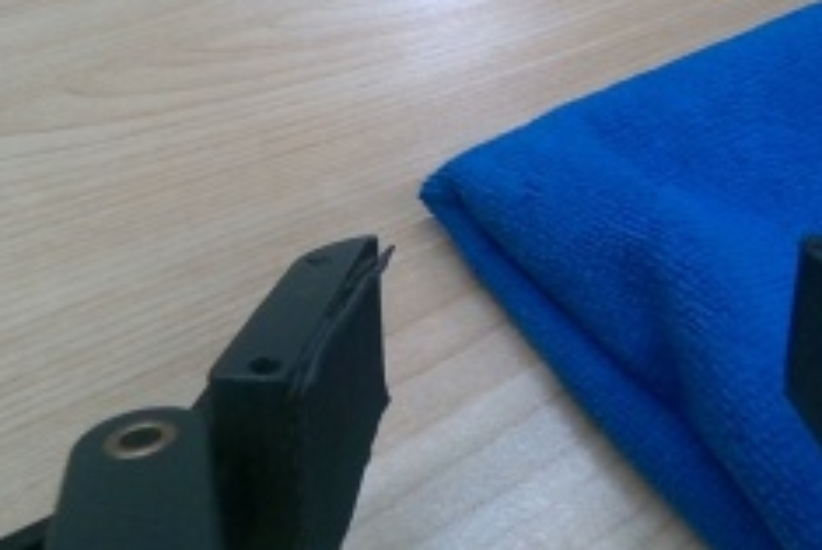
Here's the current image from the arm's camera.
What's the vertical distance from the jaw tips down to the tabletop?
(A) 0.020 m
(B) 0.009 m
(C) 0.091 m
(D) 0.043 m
(D)
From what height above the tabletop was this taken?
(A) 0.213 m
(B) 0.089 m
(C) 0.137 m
(C)
